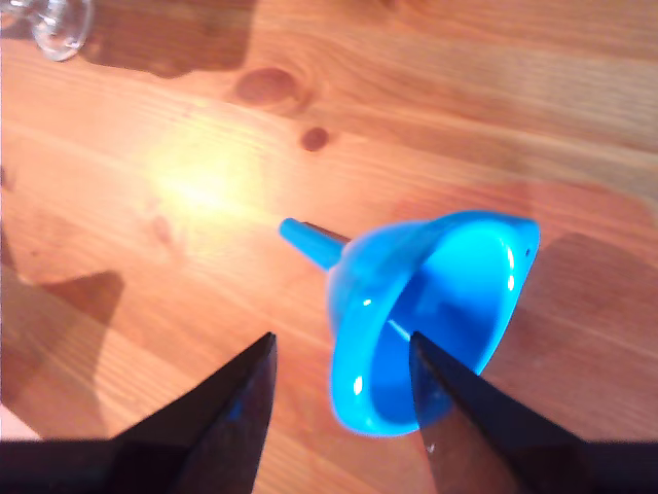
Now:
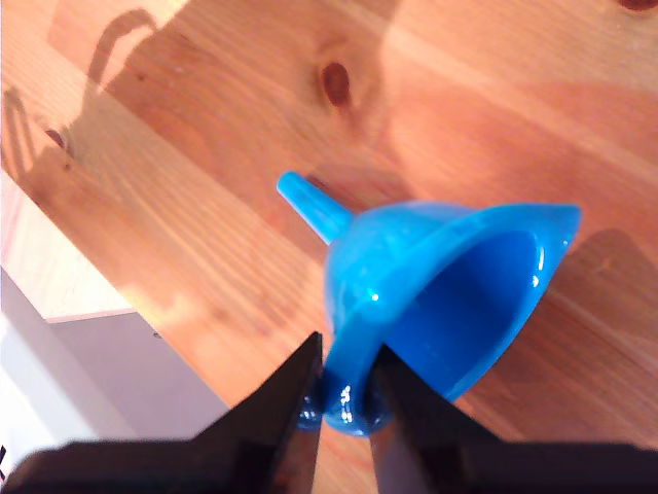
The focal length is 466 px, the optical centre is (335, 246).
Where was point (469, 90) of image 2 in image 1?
[236, 215]
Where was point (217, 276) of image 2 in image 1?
[101, 393]
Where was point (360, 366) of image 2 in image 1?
moved
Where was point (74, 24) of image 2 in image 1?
out of view
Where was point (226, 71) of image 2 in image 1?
[89, 235]
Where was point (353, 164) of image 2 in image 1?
[179, 280]
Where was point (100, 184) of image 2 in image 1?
[10, 341]
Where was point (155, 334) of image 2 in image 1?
hidden
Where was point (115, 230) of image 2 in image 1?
[24, 375]
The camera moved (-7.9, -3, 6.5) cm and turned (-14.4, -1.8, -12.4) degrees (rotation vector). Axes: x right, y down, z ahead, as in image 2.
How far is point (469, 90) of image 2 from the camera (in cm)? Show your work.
In image 1: (236, 215)
Lens distortion: small
Without the rotation = (236, 215) rotated by (14.4, 1.8, 12.4) degrees = (269, 74)
Shift in x = 269 - 469 = -200 px
Pixels from centre = 269 - 335 = -66 px
Depth = (focal length × move right - pixels from centre × move ahead) / shift = (466 × (-7.9) - (-66) × 6.5) / (-200) = (-3681.4 - (-429)) / (-200) = -3252.4 / (-200) = 16.3 cm
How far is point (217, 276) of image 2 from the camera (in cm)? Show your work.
In image 1: (101, 393)
Lens distortion: small
Without the rotation = (101, 393) rotated by (14.4, 1.8, 12.4) degrees = (114, 222)
Shift in x = 114 - 217 = -103 px
Pixels from centre = 114 - 335 = -221 px
Depth = (focal length × move right - pixels from centre × move ahead) / shift = (466 × (-7.9) - (-221) × 6.5) / (-103) = (-3681.4 - (-1436.5)) / (-103) = -2244.9 / (-103) = 21.8 cm
